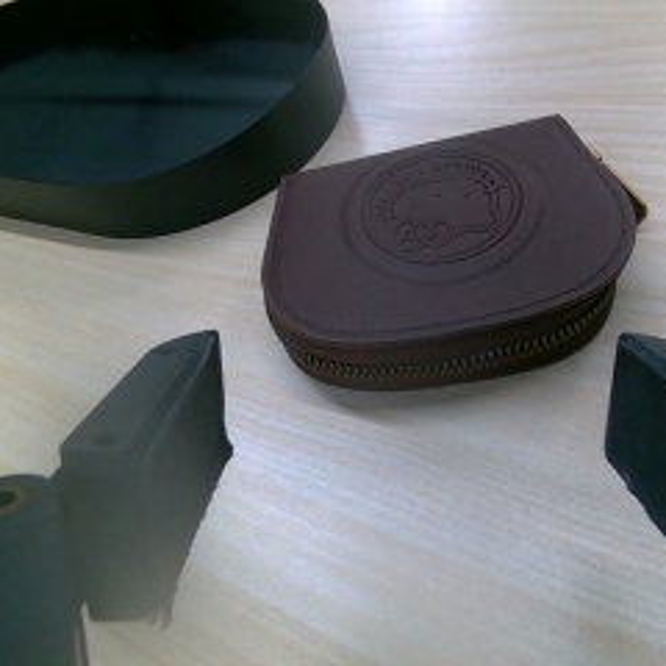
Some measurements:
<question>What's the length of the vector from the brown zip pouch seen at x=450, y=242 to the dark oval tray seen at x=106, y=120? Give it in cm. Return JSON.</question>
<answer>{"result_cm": 23.0}</answer>
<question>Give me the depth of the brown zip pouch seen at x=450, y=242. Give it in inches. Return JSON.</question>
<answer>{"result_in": 6.8}</answer>
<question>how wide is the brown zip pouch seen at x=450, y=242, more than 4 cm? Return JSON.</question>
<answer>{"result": true}</answer>
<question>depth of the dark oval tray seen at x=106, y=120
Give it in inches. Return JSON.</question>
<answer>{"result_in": 12.4}</answer>
